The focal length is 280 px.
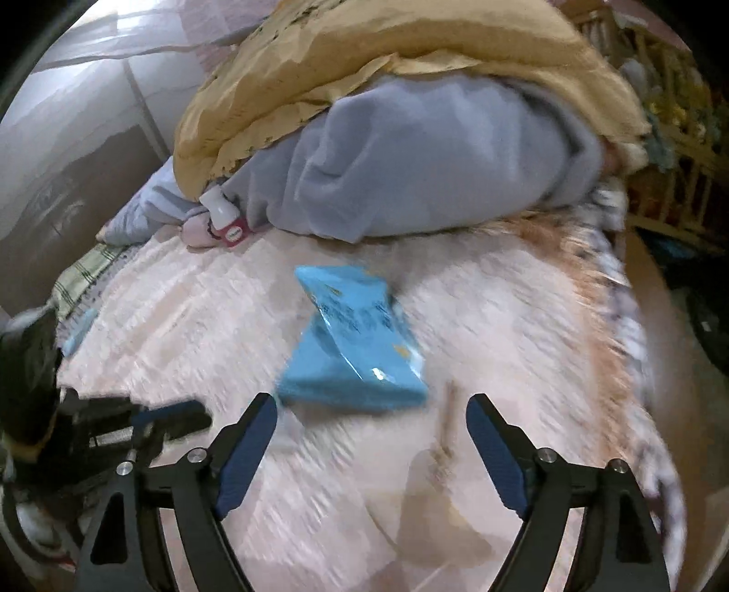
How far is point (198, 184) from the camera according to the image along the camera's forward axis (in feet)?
1.268

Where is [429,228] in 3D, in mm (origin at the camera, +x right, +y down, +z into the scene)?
(53, -80, 226)

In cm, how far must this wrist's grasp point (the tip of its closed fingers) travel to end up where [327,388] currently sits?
3.7

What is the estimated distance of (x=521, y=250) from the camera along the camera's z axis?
188mm

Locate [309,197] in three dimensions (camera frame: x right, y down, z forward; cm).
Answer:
(-4.9, -10.5, 21.7)

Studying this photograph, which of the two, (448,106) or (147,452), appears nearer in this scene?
(147,452)

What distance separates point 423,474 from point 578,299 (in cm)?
14.2

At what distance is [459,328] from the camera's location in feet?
0.585

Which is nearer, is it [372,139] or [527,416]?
[527,416]

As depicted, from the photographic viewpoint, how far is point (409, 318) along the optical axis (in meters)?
0.202

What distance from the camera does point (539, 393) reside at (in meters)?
0.130

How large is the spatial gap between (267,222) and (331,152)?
0.749ft

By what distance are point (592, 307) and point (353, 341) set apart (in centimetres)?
15.6

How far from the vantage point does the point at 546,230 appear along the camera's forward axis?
18.3 cm

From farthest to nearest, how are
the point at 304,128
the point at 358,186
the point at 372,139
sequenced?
1. the point at 304,128
2. the point at 358,186
3. the point at 372,139

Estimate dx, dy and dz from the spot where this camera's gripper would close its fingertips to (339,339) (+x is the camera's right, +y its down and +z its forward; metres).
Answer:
(-0.018, -0.026, 0.039)

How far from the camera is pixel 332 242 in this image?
304 millimetres

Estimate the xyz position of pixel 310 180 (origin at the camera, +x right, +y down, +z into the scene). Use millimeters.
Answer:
(-46, -117, 208)

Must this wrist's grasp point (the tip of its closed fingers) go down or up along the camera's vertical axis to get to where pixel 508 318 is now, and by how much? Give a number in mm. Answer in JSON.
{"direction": "up", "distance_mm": 39}

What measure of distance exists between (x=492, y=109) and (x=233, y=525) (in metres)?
0.343

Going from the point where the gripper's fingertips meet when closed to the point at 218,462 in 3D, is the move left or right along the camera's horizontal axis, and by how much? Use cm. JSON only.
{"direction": "left", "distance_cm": 4.5}

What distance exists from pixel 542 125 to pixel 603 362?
17.4cm

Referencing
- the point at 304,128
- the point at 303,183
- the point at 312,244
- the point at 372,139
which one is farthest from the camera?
the point at 312,244

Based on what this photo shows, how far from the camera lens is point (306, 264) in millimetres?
299

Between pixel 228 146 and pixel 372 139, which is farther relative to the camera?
pixel 228 146

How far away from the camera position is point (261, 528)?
0.439 feet

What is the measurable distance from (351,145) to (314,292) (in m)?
0.112
